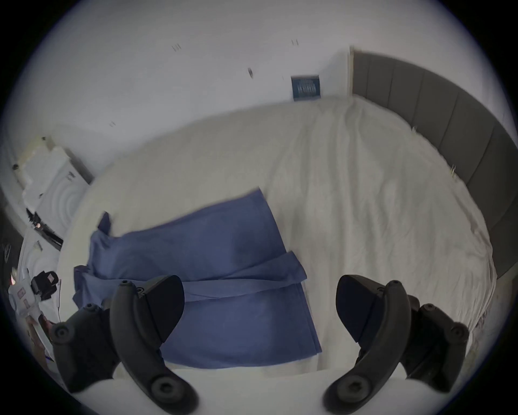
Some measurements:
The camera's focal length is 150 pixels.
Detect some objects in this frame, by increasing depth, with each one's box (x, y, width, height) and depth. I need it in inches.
- blue folded shirt: [73, 190, 248, 178], 7.6 in
- dark blue box: [291, 75, 29, 26], 27.4 in

